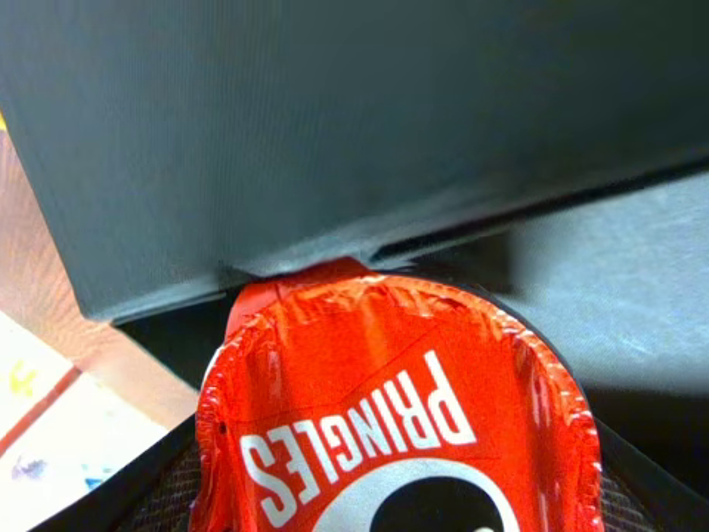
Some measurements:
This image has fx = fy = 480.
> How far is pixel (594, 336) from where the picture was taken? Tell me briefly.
The depth of pixel (594, 336) is 16.6 cm.
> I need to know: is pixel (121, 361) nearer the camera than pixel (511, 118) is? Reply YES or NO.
NO
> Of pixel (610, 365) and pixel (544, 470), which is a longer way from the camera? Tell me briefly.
Given pixel (610, 365) and pixel (544, 470), the farther one from the lens is pixel (610, 365).
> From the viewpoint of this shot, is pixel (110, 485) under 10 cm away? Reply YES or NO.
YES
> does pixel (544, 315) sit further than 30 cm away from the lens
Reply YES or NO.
NO
